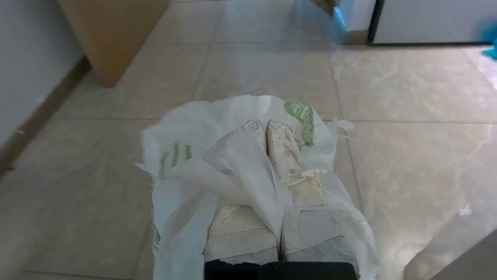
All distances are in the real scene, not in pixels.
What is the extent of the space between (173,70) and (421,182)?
1140 mm

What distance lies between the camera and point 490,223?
75.1 cm

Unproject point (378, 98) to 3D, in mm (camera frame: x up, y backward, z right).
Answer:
(170, -1138, 523)

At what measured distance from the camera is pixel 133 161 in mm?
968

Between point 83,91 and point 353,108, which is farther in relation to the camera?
point 83,91

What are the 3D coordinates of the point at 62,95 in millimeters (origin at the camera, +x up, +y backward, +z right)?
(206, -1230, -849)

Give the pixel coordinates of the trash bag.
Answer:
[238, 161]

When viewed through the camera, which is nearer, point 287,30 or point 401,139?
point 401,139

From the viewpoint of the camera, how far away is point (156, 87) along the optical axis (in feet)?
4.19

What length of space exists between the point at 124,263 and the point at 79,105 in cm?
81.4

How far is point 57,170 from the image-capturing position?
3.138 ft

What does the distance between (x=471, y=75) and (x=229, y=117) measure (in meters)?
1.37

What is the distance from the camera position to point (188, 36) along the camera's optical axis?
1.61 m

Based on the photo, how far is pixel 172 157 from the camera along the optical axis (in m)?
0.23

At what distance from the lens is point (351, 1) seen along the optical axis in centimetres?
135.5

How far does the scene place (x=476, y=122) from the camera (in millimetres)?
1014

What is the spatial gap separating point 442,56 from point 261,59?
84.6cm
